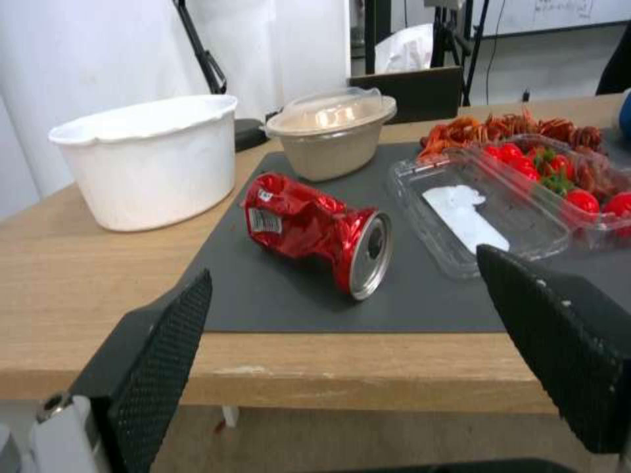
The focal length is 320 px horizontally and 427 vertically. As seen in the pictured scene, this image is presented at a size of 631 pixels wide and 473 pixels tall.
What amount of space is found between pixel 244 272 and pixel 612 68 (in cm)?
211.6

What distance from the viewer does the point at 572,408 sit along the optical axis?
0.076 m

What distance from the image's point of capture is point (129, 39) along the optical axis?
0.758 metres

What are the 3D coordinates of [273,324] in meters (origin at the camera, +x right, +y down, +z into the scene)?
(-0.029, 0.045, 0.227)

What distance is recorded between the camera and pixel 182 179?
1.199 ft

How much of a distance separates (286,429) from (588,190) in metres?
0.967

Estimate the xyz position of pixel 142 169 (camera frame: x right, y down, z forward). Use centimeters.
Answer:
(-18.2, -5.6, 34.0)

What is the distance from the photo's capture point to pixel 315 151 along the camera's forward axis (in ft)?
1.319

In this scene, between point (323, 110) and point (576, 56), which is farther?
point (576, 56)

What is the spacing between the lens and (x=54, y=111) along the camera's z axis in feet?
2.742

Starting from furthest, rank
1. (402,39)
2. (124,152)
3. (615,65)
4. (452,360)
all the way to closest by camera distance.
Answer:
(615,65) → (402,39) → (124,152) → (452,360)

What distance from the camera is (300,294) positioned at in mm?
249

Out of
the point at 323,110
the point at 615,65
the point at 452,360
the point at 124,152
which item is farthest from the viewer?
the point at 615,65

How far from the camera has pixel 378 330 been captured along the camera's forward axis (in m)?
0.211

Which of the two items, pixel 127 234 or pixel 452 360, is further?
pixel 127 234

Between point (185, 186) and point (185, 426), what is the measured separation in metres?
0.959

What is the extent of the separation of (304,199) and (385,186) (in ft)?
0.542

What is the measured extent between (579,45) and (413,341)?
124.31 inches

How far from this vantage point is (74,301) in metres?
0.284

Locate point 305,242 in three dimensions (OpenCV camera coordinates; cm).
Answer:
(-0.6, 0.2, 24.8)

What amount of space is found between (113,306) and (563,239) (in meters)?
0.370

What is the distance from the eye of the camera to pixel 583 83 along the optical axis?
250.8cm

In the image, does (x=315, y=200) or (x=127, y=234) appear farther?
(x=127, y=234)
